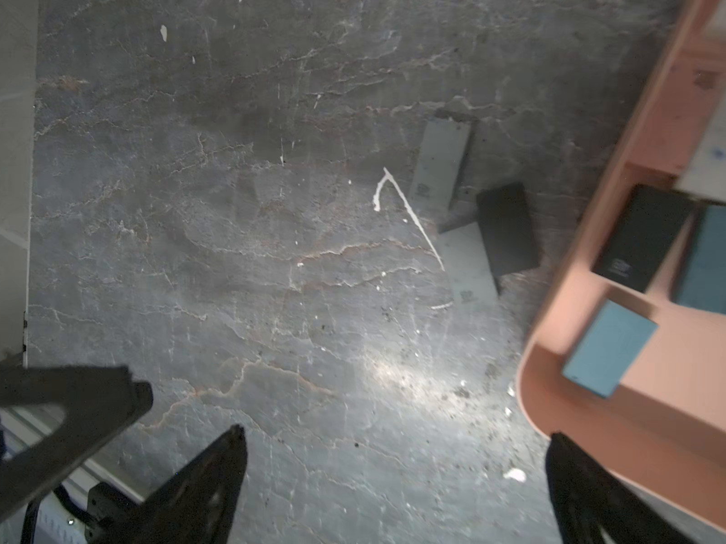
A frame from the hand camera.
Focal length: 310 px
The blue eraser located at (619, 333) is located 13 cm from the end effector's fingertips.
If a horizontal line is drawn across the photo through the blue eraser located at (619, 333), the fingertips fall below it.
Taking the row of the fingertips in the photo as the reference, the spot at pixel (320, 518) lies below it.
